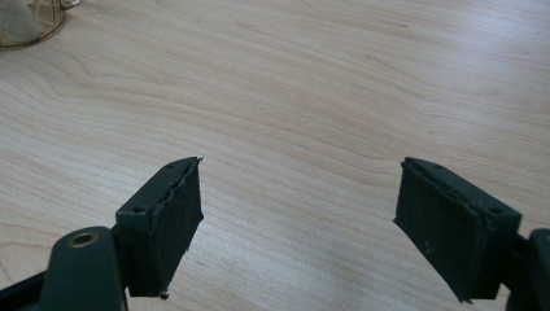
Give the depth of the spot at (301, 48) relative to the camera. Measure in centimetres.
around 23.2 cm
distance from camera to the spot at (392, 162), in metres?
around 0.170 m
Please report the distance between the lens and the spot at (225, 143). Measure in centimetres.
around 17.6 cm
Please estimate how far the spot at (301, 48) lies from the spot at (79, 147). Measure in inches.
around 6.9 in
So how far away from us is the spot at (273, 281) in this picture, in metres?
around 0.131 m
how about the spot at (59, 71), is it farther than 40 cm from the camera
no
